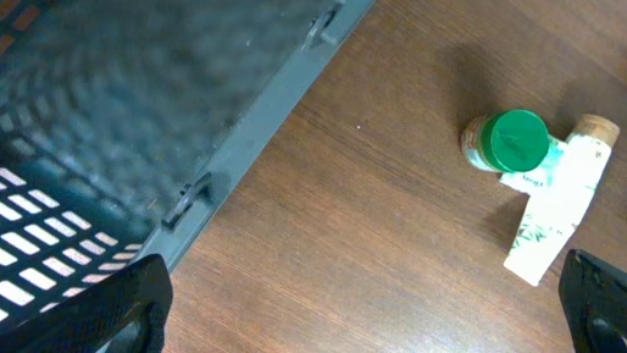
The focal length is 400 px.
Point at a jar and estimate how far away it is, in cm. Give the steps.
Location: (504, 138)
Edges: (461, 141), (549, 141)
Span in pixels = 549 − 461 = 88 px
Actual span ≈ 9.5 cm
Depth = focal length × actual span ÷ span in pixels = 400 × 9.5 ÷ 88 = 43.2 cm
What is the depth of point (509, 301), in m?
0.486
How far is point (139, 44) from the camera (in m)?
0.433
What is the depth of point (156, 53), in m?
0.436
